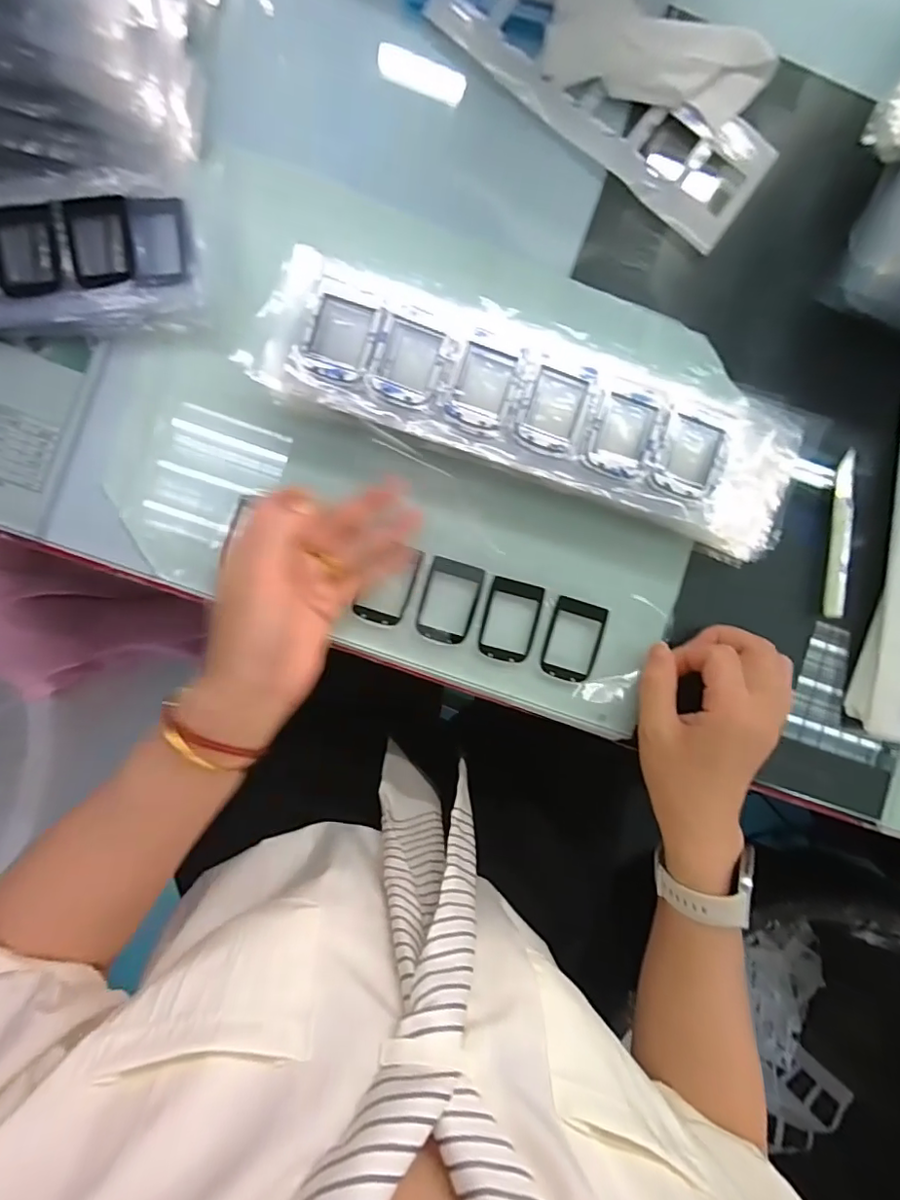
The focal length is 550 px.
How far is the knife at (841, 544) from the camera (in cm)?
36.4
